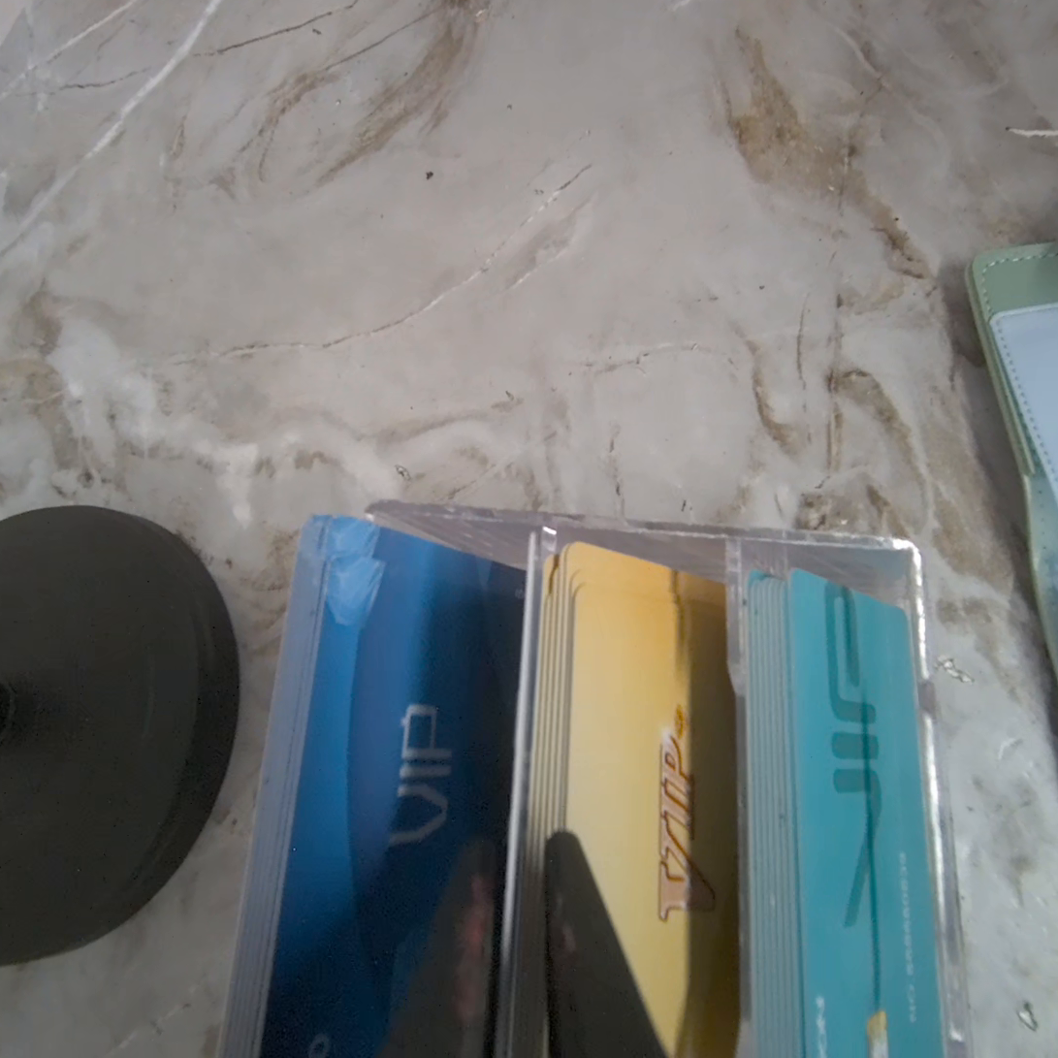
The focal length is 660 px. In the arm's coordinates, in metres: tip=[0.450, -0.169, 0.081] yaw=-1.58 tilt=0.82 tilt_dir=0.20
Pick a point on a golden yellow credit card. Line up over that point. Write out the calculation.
Golden yellow credit card: at (649, 797)
Going straight down, the gripper lands at: (573, 832)
Error right in the picture ≈ 0.020 m
Error up in the picture ≈ 0.009 m
Picture right, in the arm's axes = (cos(yaw), sin(yaw)) = (cos(-1.58), sin(-1.58)) = (-0.009, -1.000)
Picture up, in the arm's axes = (-sin(yaw), cos(yaw)) = (1.000, -0.009)
Move = error right × picture right + error up × picture up = 0.020 × (-0.009, -1.000) + 0.009 × (1.000, -0.009) = (0.009, -0.020) m
Target = tip + move = (0.450, -0.169) + (0.009, -0.020) = (0.459, -0.189) m
Distance to move = √(0.009² + (-0.020)²) = 0.022 m
Lined up already (within 0.02 m)? 0.022 ≥ 0.02, so no
